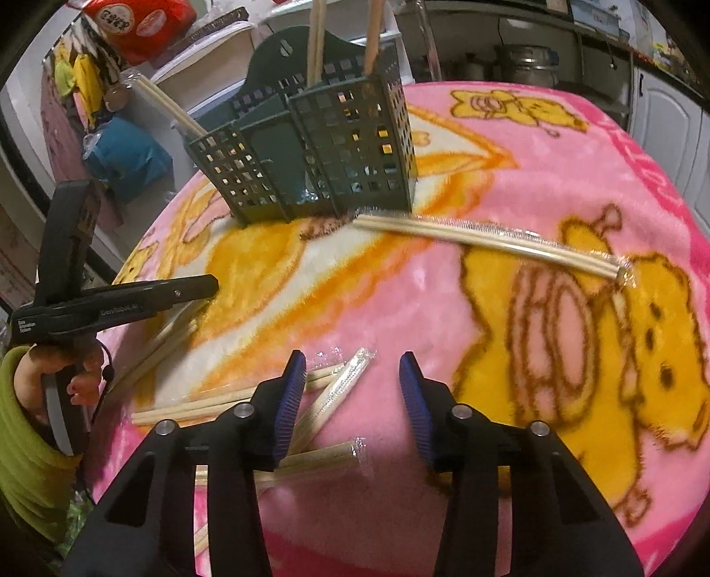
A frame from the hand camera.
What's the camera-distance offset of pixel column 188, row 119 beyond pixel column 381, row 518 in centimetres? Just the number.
7.7

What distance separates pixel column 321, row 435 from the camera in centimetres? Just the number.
12.3

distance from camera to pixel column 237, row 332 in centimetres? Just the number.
17.8

